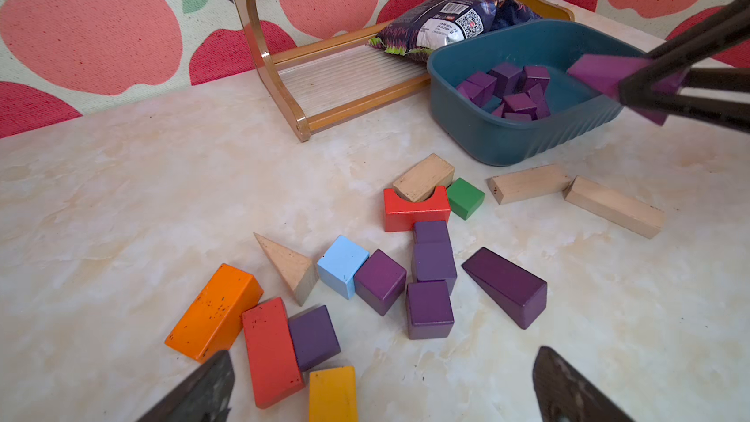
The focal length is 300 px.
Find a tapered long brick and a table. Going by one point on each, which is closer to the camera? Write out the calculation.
Tapered long brick: at (506, 287), depth ≈ 22.7 cm
Table: at (99, 233), depth ≈ 28.4 cm
Depths: 22.7 < 28.4
Answer: tapered long brick
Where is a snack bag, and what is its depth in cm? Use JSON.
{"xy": [446, 20], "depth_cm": 39.5}
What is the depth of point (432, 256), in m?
0.231
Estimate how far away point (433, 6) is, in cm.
43.8
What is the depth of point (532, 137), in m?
0.287
